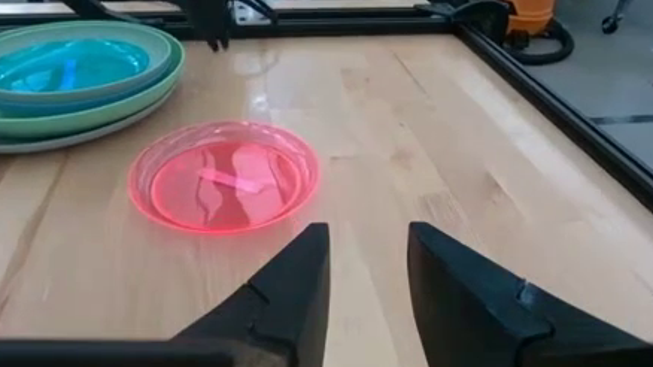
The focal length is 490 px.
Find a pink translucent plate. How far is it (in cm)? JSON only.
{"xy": [222, 178], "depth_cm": 41.5}
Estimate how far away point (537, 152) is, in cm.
47.1
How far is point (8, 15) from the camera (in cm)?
66.7
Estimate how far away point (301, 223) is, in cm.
37.4
